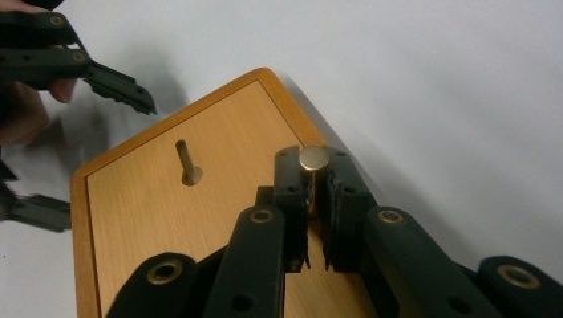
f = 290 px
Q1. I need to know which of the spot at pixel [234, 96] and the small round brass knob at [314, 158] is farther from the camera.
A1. The spot at pixel [234, 96]

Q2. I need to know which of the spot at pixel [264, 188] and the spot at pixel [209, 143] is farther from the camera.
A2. The spot at pixel [209, 143]

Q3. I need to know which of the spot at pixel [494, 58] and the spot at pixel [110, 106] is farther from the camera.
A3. The spot at pixel [110, 106]

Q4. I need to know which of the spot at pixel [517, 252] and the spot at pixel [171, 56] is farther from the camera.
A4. The spot at pixel [171, 56]

